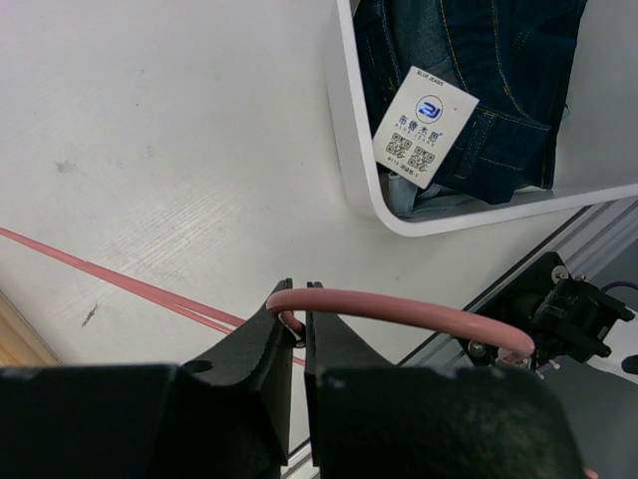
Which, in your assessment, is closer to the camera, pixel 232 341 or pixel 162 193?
pixel 232 341

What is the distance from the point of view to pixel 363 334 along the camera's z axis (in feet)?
1.701

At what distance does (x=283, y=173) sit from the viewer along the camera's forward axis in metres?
0.492

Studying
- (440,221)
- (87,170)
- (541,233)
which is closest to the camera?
(440,221)

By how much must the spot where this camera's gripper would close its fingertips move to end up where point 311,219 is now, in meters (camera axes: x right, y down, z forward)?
(-0.002, -0.049, 0.351)

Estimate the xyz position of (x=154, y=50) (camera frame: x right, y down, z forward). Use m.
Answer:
(-0.192, -0.228, 0.457)

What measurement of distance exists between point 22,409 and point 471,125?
34.4 cm

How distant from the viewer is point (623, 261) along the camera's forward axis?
60.1 cm

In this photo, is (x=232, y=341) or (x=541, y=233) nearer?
(x=232, y=341)

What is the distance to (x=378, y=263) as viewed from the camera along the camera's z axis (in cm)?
52.0

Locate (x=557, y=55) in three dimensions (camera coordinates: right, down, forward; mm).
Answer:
(246, -193, 396)

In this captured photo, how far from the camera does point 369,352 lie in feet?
0.268

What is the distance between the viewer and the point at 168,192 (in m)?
0.465

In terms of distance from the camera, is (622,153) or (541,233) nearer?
(622,153)

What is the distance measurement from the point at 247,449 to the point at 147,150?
0.465 m

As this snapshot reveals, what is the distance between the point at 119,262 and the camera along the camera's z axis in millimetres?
456

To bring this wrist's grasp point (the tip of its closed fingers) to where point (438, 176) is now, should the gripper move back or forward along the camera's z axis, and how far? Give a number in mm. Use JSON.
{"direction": "forward", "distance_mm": 209}

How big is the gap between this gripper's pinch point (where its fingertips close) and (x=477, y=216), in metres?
0.260

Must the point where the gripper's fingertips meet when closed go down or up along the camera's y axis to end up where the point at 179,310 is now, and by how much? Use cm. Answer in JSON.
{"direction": "down", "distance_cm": 6.3}

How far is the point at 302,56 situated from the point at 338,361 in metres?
0.492

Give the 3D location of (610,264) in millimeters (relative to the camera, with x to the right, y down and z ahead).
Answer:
(452, 32, 596)

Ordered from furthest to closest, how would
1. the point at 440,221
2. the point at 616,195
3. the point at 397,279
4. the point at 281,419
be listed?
the point at 397,279 → the point at 616,195 → the point at 440,221 → the point at 281,419

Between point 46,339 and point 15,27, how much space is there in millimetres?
349

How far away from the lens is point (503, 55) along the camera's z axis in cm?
34.0

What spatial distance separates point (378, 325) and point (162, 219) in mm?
304

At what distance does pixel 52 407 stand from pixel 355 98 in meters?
0.336

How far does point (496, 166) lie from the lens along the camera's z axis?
1.078 feet
